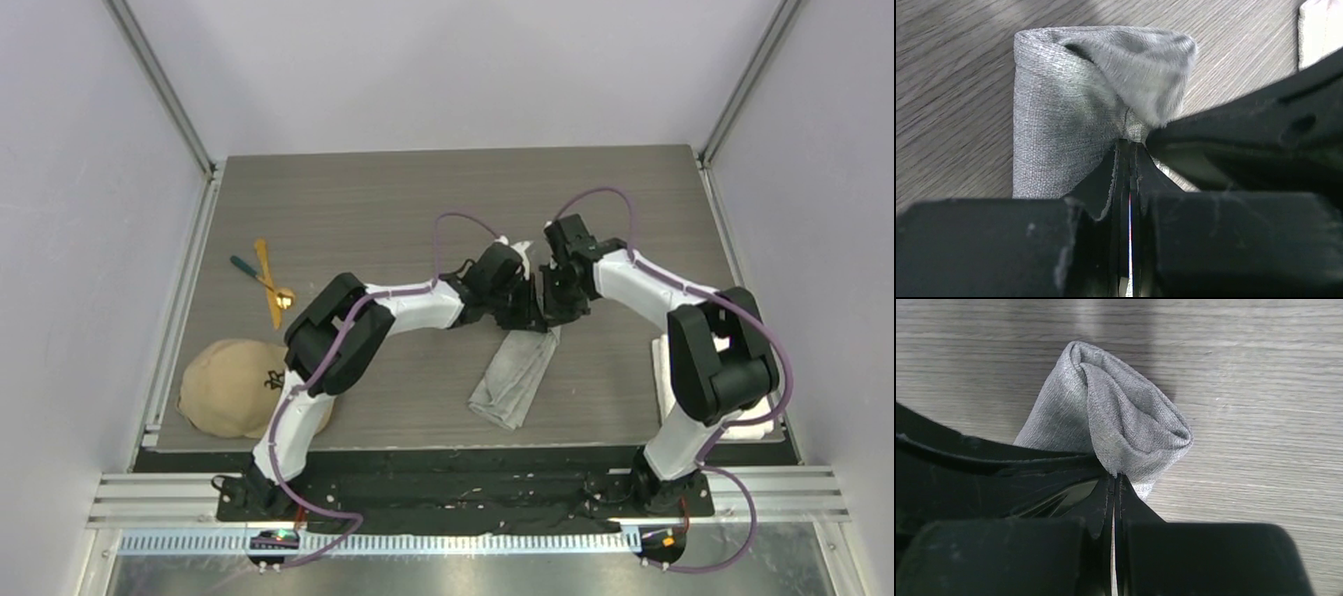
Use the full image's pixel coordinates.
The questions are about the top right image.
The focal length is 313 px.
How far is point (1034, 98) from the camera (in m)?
0.12
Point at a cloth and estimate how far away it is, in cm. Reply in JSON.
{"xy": [1095, 99], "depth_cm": 14.1}
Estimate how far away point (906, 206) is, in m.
0.11
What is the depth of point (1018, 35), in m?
0.12
